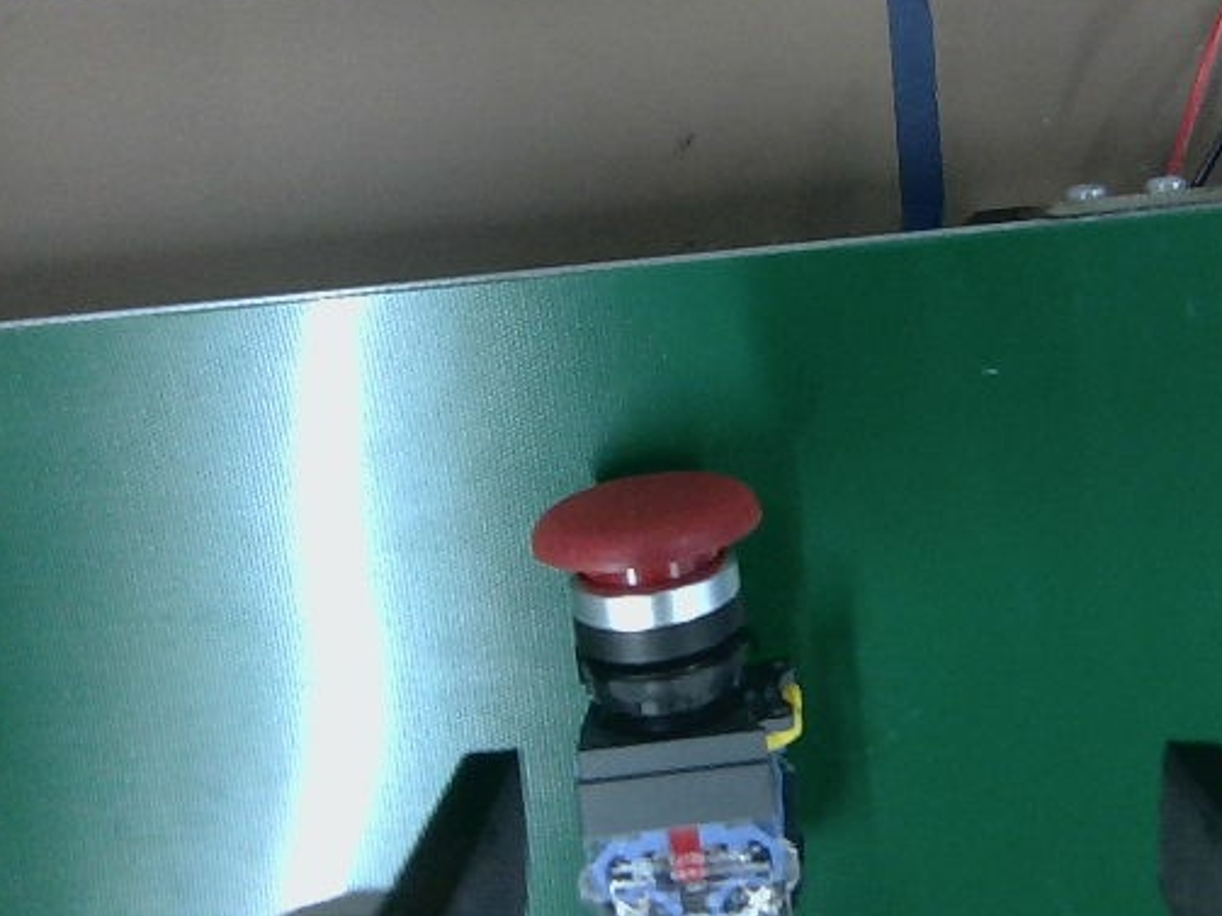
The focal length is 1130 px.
- the red button near (637, 533) actual length: 3.8 cm
- the red button near (637, 533) z distance from camera: 18.3 cm
